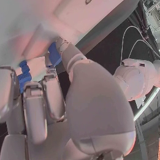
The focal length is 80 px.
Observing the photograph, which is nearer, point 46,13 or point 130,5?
point 46,13

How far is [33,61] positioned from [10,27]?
9.6cm

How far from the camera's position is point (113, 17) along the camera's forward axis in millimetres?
264

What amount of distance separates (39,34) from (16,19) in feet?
0.121

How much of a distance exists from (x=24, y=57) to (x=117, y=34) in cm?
73.1

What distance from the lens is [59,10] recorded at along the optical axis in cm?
7.8

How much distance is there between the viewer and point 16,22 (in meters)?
0.052

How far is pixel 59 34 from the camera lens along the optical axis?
0.122 meters

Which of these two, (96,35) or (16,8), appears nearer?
(16,8)

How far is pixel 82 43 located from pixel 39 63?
0.599 ft

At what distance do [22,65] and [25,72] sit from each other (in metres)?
0.010

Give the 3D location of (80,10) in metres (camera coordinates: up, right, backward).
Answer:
(0.077, 0.003, -0.100)

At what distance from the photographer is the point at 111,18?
262mm

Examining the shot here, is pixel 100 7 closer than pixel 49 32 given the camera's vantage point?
No

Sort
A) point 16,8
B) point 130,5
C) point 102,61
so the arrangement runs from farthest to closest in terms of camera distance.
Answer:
point 102,61, point 130,5, point 16,8

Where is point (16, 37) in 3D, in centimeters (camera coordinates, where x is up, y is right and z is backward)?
(3.6, -6.7, -6.7)

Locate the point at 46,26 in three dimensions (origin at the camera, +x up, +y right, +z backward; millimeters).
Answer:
(53, -41, -87)

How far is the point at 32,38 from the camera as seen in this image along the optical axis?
0.287 feet

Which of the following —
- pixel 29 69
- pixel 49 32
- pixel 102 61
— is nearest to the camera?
pixel 49 32

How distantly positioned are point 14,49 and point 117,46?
29.33 inches

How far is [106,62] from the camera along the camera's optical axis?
0.695m

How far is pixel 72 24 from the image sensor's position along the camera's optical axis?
0.116 metres

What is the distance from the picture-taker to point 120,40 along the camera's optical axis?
65.8 cm
